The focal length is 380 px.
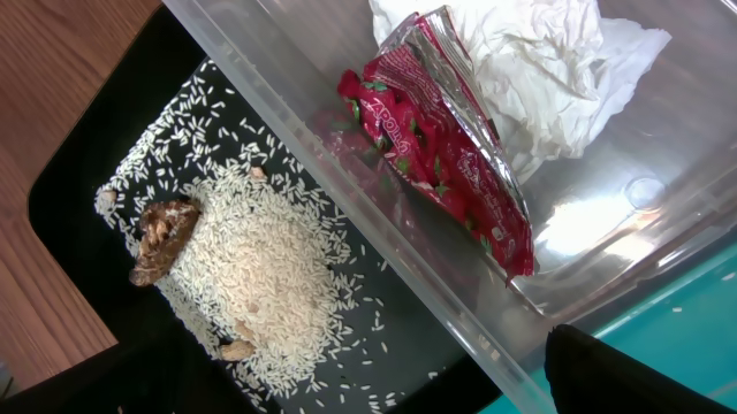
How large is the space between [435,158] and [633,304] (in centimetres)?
12.4

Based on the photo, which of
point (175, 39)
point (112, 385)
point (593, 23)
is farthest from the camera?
point (175, 39)

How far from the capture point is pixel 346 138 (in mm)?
185

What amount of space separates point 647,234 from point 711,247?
25mm

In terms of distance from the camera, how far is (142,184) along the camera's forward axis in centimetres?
26.5

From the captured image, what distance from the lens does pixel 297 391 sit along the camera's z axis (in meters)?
0.25

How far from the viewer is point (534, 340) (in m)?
0.20

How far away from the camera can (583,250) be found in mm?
196

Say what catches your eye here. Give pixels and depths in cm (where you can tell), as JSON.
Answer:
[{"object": "clear tub", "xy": [599, 230]}, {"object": "red wrapper", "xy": [443, 150], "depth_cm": 16.8}, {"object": "black tray", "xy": [127, 115], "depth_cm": 24.3}]

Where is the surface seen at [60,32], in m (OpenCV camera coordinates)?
(-0.229, -0.130, 0.275)

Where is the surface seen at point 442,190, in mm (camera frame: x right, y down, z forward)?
(32, -8, 163)

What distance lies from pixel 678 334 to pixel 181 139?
0.31m

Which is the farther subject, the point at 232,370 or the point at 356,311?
the point at 232,370

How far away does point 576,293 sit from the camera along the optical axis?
0.20 m

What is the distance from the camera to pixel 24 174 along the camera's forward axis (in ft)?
0.97

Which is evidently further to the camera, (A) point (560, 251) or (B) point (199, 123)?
(B) point (199, 123)

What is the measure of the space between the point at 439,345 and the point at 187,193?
0.19 m

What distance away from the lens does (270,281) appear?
238mm
